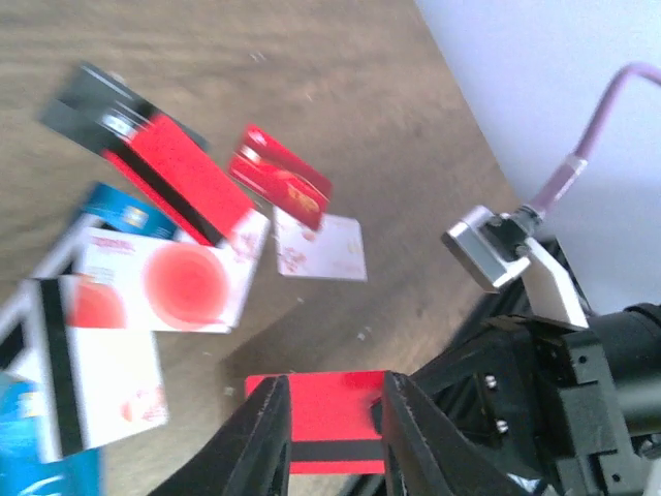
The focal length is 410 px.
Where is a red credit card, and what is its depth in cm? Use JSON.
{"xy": [161, 160], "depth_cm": 25.9}
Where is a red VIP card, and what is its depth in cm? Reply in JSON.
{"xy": [336, 439], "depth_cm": 21.2}
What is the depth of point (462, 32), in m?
0.597
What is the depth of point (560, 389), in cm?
16.3
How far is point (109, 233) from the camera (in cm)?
22.5
